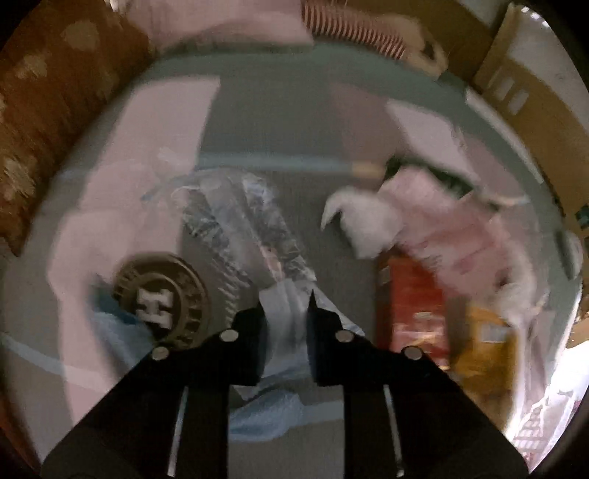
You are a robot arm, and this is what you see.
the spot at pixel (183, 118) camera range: 8.3in.
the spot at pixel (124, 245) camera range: 5.5in.
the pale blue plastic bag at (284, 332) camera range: 4.6in.
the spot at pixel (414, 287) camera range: 5.4in.
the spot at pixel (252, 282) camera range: 5.8in.
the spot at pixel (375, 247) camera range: 6.2in.
